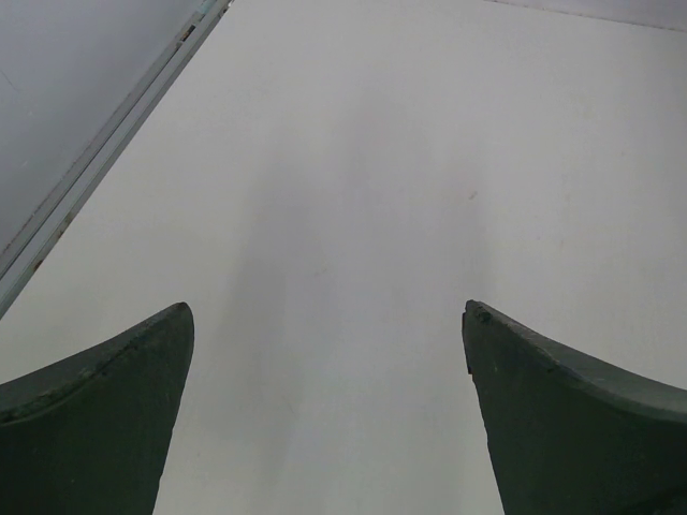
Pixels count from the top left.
**Of the two, the white counter located at (390, 151) and point (601, 305), which is closest to the camera?**
Point (601, 305)

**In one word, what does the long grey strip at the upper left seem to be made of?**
Metal

**Taking depth into account, what's the distance between the white counter located at (390, 151) and point (262, 493)?**
Approx. 8.9 in

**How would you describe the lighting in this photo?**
Soft, dim and fairly even

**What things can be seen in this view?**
Two dark gripper fingers, a plain pale surface, and a grey strip along the upper left.

